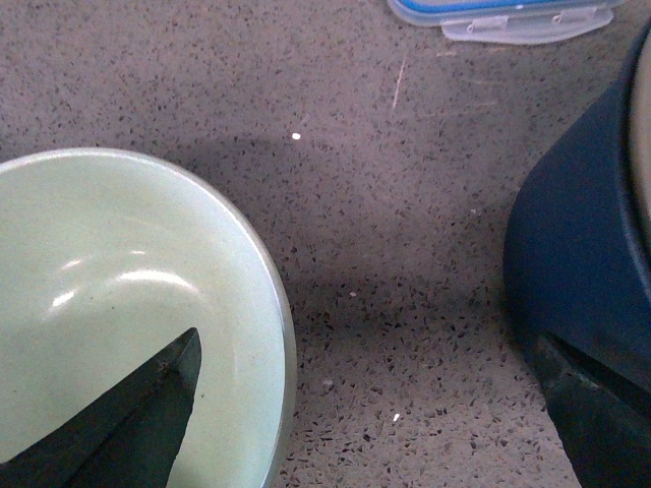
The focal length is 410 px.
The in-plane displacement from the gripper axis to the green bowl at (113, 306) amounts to 90 millimetres left and 27 millimetres down.
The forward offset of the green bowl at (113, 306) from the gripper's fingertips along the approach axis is 47 millimetres.
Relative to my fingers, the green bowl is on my left.
